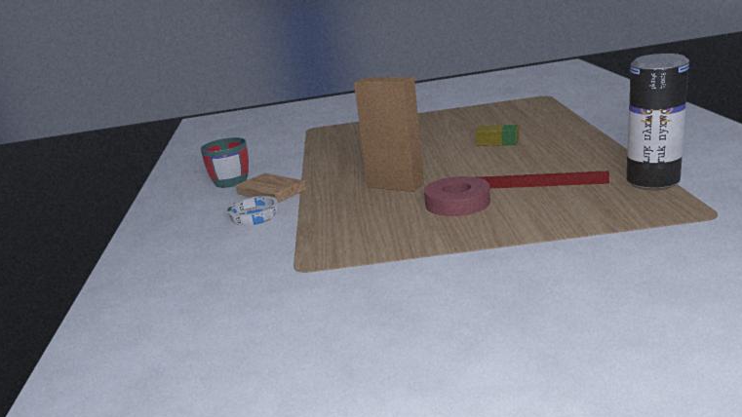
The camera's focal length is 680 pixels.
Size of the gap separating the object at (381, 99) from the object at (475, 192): 1.3 in
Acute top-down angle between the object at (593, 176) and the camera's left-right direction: 11°
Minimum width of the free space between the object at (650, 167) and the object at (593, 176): 0.7 in
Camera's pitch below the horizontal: 22°
